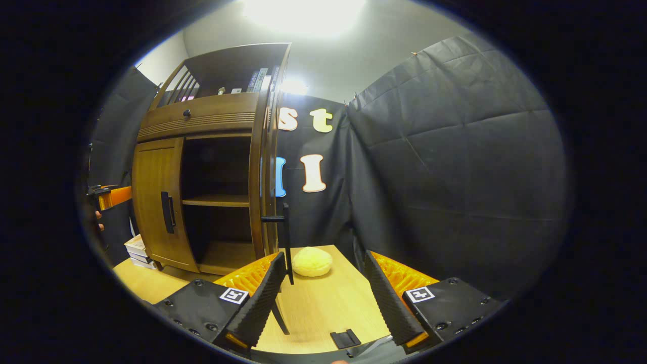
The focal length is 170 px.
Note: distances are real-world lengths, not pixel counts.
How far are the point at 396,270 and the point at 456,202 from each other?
0.572m

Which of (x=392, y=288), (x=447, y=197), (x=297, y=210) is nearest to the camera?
(x=392, y=288)

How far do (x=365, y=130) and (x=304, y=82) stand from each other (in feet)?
3.140

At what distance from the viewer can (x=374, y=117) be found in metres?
0.945

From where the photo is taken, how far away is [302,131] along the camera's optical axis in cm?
128.8

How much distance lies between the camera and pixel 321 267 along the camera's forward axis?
22.80 inches

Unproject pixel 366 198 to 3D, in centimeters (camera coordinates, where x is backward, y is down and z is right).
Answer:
(-103.8, 9.8, 27.9)

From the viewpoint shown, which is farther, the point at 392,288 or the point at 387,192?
the point at 387,192

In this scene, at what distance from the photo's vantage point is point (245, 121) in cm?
36.0

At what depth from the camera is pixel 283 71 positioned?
53.8 centimetres

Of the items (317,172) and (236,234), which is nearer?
(236,234)

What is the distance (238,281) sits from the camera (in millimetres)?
81

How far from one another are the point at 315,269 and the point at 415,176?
0.623 meters

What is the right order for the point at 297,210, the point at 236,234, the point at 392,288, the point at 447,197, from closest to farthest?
the point at 392,288
the point at 447,197
the point at 236,234
the point at 297,210

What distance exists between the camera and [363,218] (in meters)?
1.040

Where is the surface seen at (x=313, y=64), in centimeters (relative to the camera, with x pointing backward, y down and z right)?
(-130.1, -150.8, -11.8)

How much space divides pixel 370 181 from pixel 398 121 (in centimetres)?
48.2

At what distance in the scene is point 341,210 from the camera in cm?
129.3

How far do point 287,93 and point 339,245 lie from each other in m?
1.584

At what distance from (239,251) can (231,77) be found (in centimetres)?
97.8

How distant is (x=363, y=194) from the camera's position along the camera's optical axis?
1.071 meters

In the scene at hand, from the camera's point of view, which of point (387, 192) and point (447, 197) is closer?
point (447, 197)

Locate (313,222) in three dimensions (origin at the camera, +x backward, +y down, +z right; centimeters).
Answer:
(-125.0, 32.7, -8.9)
